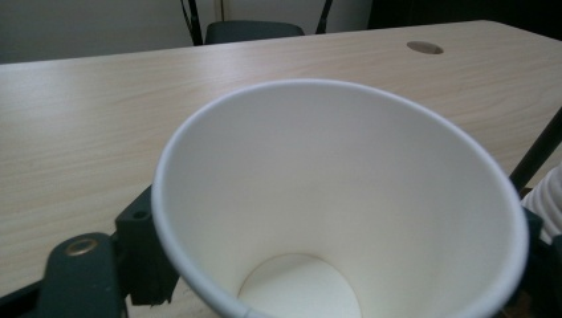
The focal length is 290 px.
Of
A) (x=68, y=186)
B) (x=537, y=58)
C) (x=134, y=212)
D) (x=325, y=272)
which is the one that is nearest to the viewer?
(x=134, y=212)

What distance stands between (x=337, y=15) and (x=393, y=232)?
1.694 m

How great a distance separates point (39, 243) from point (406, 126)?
0.577 feet

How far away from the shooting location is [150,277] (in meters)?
0.070

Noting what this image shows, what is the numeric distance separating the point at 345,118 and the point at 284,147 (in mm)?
22

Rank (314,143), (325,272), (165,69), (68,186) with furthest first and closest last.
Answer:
(165,69) > (68,186) > (325,272) > (314,143)

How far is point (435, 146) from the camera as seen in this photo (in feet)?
0.268

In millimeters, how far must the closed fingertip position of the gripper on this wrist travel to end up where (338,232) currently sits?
28

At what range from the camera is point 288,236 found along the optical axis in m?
0.127

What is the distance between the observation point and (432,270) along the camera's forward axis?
77mm

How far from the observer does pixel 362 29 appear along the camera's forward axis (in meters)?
1.679

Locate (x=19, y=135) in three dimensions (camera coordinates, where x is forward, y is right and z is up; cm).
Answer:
(20.4, -18.7, 1.7)

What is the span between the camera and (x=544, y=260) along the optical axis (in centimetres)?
6.1

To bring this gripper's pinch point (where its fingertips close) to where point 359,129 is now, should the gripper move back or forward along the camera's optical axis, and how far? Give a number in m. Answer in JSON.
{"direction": "back", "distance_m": 0.020}

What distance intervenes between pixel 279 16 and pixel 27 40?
3.487 ft

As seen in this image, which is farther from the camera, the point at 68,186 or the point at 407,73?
the point at 407,73

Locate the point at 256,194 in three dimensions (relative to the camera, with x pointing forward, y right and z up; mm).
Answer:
(100, -9, -12)

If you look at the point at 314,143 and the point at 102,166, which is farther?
the point at 102,166

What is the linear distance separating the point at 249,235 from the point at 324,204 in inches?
1.23

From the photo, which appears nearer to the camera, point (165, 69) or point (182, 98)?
point (182, 98)

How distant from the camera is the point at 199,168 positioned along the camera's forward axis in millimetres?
78

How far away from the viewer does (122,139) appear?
208mm

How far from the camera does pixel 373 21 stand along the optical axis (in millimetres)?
1338

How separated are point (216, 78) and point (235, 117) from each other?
221mm

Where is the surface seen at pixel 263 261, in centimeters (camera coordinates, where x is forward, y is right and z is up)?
(13.1, -0.8, -4.7)

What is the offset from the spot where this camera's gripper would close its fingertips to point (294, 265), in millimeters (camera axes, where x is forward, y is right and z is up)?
(19, -3, -42)

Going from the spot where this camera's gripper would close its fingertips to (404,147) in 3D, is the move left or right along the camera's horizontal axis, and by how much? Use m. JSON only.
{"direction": "right", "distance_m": 0.029}
